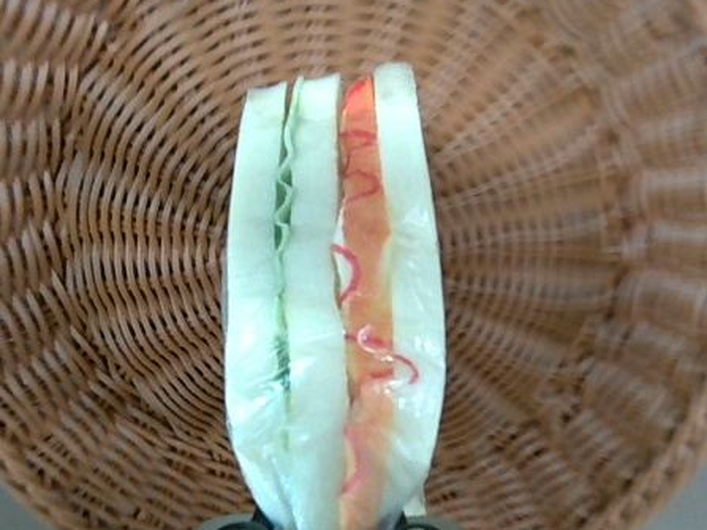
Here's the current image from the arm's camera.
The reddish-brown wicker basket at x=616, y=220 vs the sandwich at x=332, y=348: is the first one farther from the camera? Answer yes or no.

Yes

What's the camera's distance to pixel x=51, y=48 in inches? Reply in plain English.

That's 8.4 inches.

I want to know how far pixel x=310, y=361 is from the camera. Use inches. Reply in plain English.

The camera is 5.5 inches from pixel x=310, y=361.

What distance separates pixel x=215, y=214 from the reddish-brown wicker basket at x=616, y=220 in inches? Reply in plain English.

Roughly 6.0 inches.

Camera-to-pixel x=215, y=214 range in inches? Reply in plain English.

Pixel x=215, y=214 sits about 9.5 inches away.

